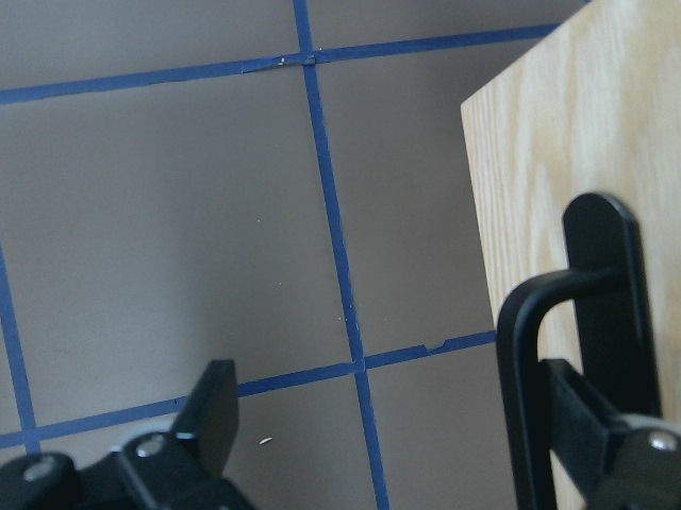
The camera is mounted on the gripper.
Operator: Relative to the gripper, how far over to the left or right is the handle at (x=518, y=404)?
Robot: Right: 37 mm
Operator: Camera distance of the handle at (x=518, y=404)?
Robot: About 140 mm
